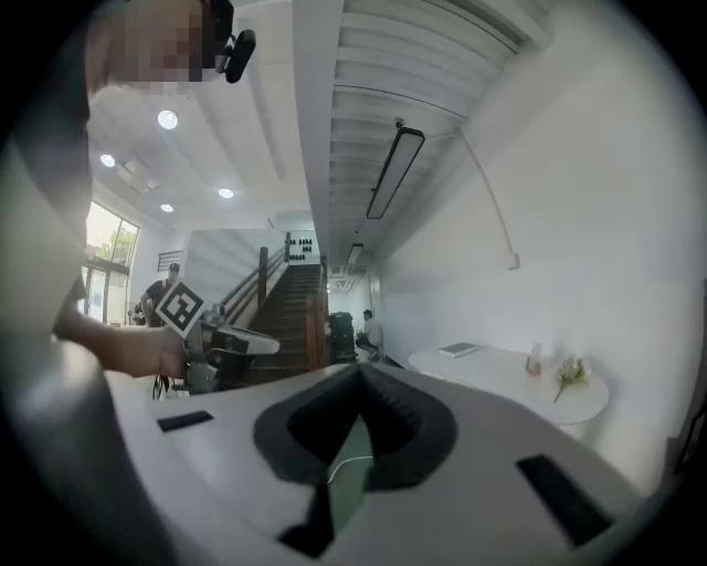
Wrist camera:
Which is the more faraway one, the surface at (456, 215) or the surface at (402, 329)? Answer: surface at (402, 329)
What depth does the camera see the surface at (371, 353) at? I need it in centimeters. Answer: 357
Depth to the surface at (413, 327), please. I need it in centimeters. Answer: 225
Please tell me the depth of the surface at (392, 218) as seen from the camera. I need it in centimeters. Answer: 264
